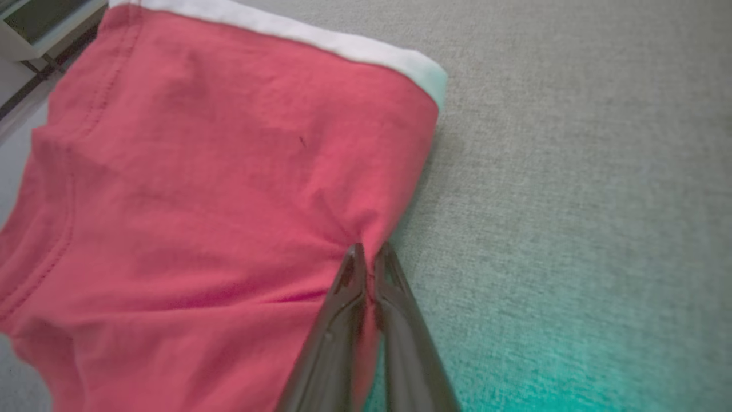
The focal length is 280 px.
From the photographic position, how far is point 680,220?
0.238 ft

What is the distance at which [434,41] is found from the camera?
14.6 cm

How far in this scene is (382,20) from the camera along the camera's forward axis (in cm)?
17.6

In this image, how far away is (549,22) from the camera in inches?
5.08

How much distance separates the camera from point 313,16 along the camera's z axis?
20.4cm

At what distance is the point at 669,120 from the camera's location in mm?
87

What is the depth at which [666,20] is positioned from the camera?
11.5 cm
